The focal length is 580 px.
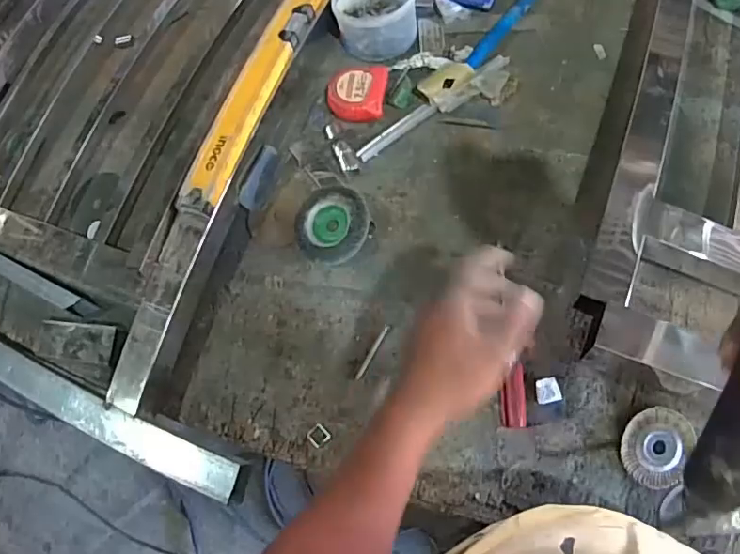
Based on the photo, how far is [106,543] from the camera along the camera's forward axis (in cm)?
121.0

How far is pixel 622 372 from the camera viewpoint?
59.9cm

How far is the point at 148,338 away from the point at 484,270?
1.324 ft

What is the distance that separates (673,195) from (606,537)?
1.455 ft

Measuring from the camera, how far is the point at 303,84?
78.1 cm

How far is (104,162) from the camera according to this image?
0.800 m

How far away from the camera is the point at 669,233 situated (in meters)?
0.547

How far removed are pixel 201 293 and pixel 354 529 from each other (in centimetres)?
39.8

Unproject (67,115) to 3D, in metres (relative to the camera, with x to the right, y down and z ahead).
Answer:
(-0.501, -0.264, 0.833)

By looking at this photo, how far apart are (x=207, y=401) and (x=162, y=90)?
461mm

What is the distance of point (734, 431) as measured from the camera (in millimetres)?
261

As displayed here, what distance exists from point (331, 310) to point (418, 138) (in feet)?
0.806

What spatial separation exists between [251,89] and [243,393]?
0.372 meters

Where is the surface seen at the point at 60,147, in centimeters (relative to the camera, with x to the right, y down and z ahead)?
(-49.7, -20.7, 81.3)

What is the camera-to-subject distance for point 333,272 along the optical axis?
68.4 cm

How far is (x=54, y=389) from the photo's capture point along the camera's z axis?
631 mm

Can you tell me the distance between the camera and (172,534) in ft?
3.974

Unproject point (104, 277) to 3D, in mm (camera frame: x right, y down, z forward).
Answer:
(-339, -1, 685)
